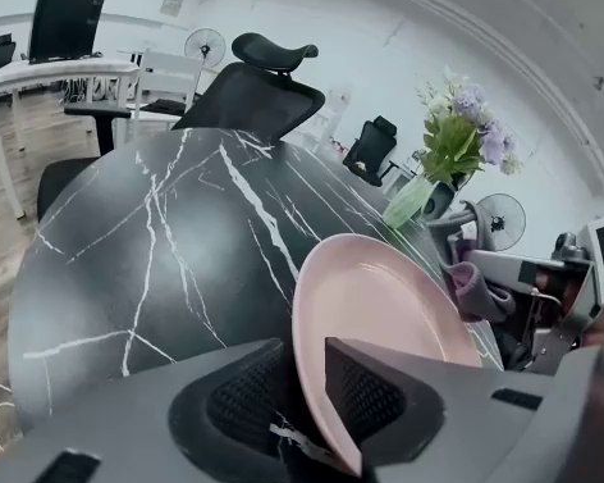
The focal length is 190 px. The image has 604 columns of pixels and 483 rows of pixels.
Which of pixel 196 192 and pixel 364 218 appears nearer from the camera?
pixel 196 192

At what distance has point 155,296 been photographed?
0.107m

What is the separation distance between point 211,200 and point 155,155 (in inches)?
4.67

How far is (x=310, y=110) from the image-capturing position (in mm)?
570

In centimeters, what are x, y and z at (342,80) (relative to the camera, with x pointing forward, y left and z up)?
(225.2, -57.8, 229.4)

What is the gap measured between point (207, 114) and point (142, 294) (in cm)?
77.7

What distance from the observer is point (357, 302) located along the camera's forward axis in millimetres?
189

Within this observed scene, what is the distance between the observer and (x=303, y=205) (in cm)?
28.9

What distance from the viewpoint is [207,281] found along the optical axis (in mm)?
135

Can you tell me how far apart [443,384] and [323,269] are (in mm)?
136

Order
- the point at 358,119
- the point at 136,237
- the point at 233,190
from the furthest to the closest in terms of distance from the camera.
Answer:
1. the point at 358,119
2. the point at 233,190
3. the point at 136,237

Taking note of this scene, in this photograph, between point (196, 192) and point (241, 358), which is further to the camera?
point (196, 192)

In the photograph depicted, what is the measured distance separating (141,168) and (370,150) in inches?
101.88

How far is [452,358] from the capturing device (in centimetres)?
17.8

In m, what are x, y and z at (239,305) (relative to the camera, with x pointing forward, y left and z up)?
(0.134, 0.046, -0.047)

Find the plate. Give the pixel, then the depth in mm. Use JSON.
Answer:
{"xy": [375, 296], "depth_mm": 206}

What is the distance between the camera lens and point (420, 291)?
23.5 centimetres

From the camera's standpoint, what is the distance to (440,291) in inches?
8.68
